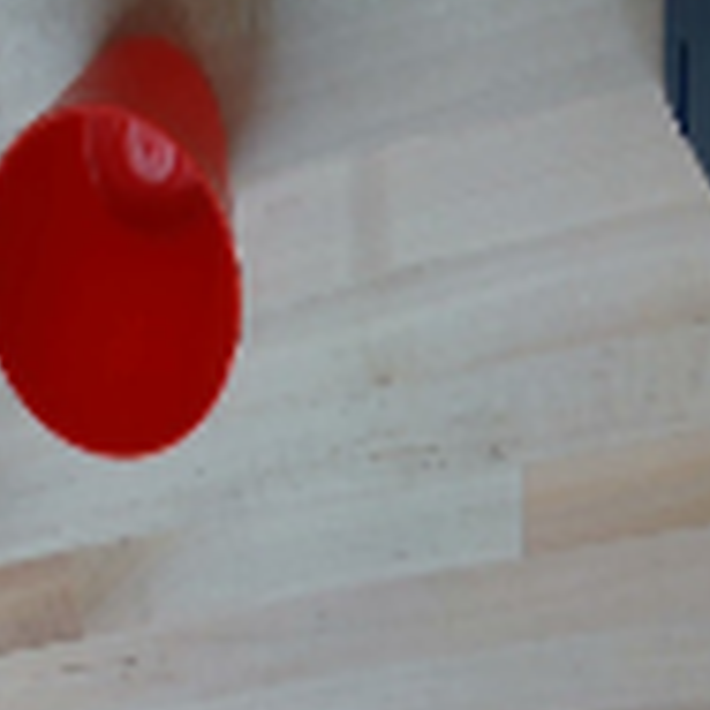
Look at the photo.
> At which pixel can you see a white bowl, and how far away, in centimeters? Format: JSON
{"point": null, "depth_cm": null}
> distance camera the point at (86,653)
(in centimeters) Format: JSON
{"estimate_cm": 40.8}
